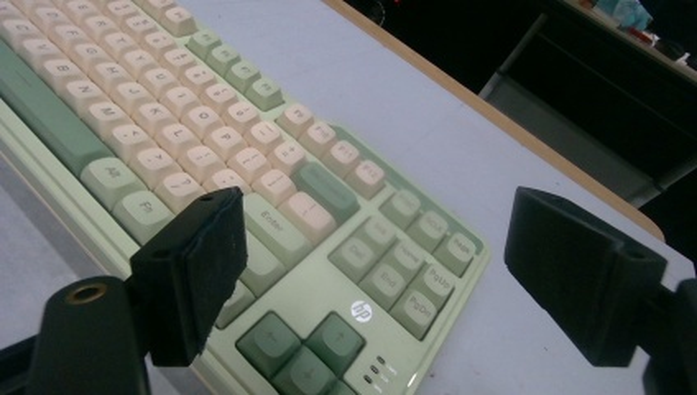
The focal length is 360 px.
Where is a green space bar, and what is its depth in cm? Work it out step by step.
Location: (35, 102)
Opposite edges: (28, 125), (56, 97)
Apparent size = √((56 - 28)² + (125 - 97)²) = 40 px
True size ≈ 1.7 cm
Depth = focal length · true size / apparent size = 360 · 1.7 / 40 = 15.3 cm
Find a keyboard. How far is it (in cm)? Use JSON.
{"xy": [148, 119], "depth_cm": 18.1}
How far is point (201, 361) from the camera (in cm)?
13.0
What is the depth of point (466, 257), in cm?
18.9
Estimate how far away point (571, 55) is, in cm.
136.1
